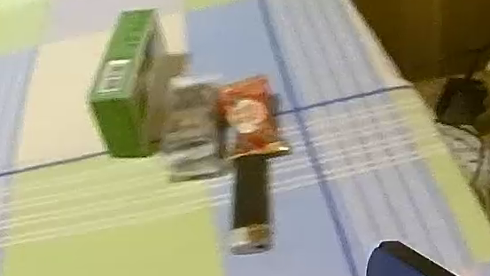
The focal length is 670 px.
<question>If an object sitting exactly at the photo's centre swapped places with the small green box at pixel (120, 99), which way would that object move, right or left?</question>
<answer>left</answer>
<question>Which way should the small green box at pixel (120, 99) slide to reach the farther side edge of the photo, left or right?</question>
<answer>right</answer>
